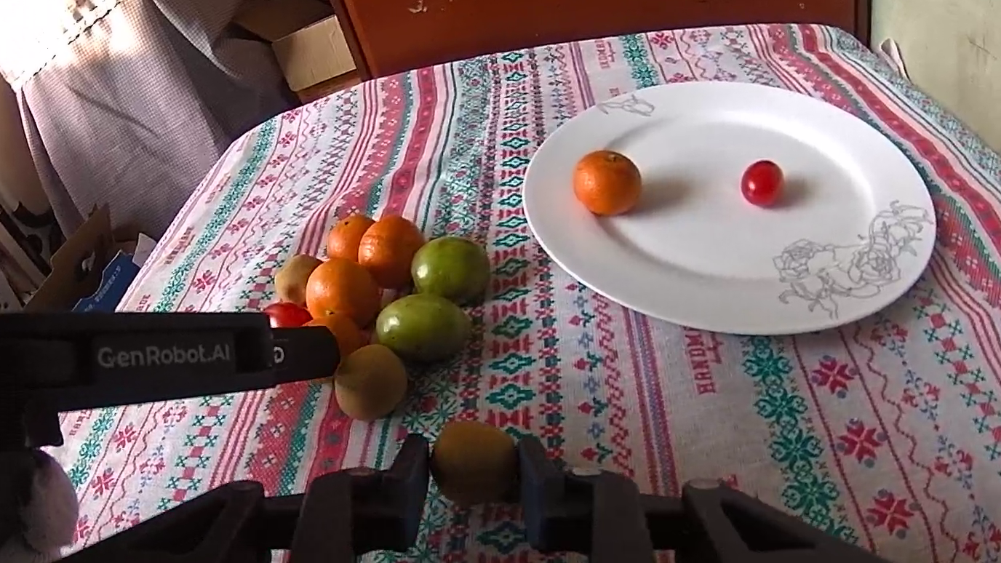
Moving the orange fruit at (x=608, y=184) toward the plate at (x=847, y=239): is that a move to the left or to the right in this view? right
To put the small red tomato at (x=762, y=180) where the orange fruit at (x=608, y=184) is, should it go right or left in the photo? left
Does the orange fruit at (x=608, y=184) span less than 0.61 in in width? No.
